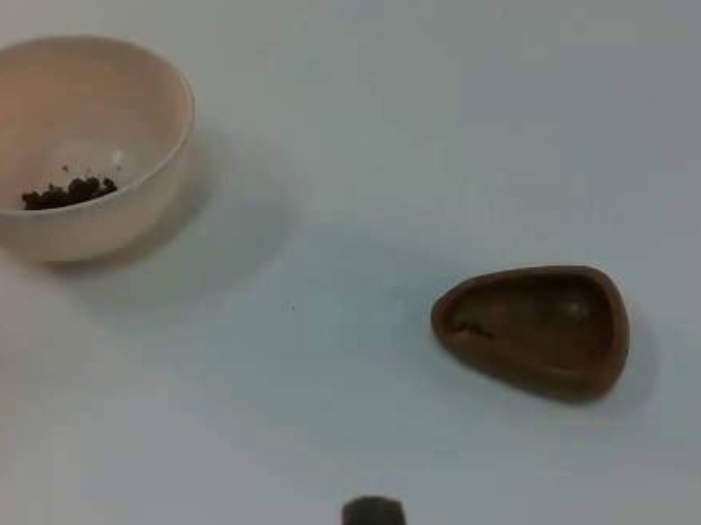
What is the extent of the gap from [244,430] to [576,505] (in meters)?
0.154

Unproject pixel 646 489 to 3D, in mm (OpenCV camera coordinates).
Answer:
(131, 101, 429)

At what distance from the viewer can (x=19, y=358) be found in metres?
0.480

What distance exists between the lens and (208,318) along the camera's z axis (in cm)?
49.7

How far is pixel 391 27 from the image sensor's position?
677 mm

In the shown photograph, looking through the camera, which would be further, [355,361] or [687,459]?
[355,361]

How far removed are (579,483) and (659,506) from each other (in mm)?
34

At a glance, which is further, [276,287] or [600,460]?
[276,287]

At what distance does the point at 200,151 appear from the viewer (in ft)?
1.929

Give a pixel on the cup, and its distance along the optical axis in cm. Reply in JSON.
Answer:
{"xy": [534, 329], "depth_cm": 47.9}

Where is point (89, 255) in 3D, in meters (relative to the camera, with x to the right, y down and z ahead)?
(-0.134, -0.004, 0.492)

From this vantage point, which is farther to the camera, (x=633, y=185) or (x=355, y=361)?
(x=633, y=185)

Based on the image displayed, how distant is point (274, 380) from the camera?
0.470 meters

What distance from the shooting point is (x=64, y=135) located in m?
0.571

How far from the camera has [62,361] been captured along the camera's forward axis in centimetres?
47.9

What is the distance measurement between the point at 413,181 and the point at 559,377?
16.9 cm

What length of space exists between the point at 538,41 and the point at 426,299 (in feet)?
0.814

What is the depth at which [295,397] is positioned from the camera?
1.517 ft
